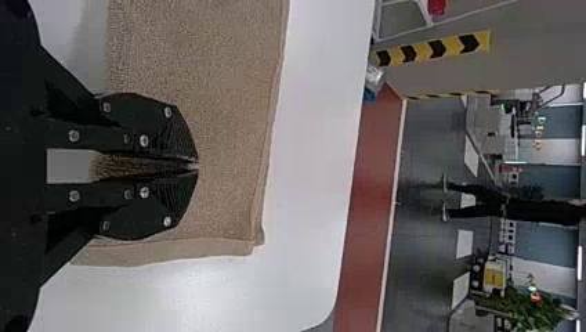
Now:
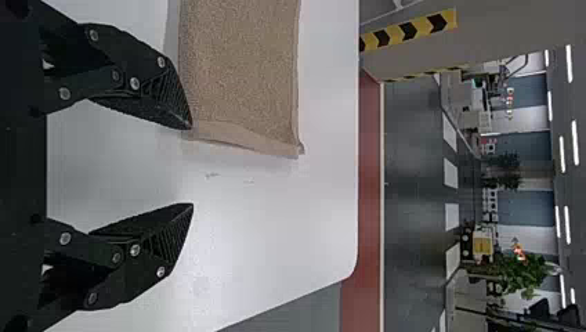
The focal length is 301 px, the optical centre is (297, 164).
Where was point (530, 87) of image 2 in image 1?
[563, 118]
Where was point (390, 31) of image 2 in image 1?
[418, 47]
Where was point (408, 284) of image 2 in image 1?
[409, 309]
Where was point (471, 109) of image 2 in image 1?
[498, 135]
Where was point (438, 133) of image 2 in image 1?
[459, 156]
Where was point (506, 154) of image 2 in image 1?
[530, 185]
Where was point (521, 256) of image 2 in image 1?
[535, 295]
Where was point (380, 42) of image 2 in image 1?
[407, 57]
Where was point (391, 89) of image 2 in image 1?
[414, 106]
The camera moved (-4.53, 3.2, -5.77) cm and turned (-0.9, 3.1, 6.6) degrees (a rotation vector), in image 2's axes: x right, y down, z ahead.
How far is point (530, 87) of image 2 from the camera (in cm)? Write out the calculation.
Match in image 1: (563, 118)
Lens distortion: small
Corrected for the turn = (563, 118) rotated by (0.9, -3.1, -6.6) degrees = (529, 87)
Parallax in x = 529 - 530 = -1 px, too small to triangulate
Depth by eye: about 1099.8 cm
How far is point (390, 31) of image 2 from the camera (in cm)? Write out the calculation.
Match in image 1: (418, 47)
Lens distortion: small
Corrected for the turn = (418, 47) rotated by (0.9, -3.1, -6.6) degrees = (386, 32)
Parallax in x = 386 - 390 = -4 px, too small to triangulate
Depth by eye: about 216.1 cm
